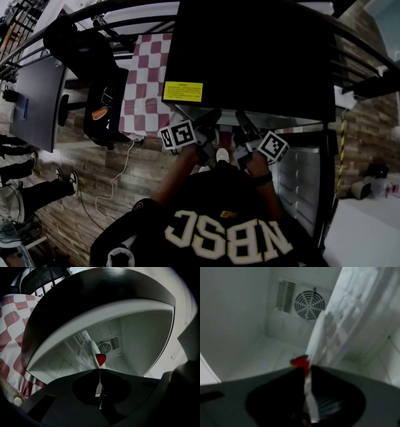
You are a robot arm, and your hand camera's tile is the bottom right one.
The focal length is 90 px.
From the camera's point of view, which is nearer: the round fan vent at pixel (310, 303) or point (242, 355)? I'd say the round fan vent at pixel (310, 303).
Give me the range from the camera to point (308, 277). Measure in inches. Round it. It's roughly 7 in from the lens.
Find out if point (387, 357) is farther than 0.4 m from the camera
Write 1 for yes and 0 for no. 0
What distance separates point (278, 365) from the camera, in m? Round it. Close to 0.28 m.
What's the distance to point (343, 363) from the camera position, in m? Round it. It's about 0.34 m away.
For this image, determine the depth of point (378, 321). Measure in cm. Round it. The camera is 22 cm from point (378, 321).
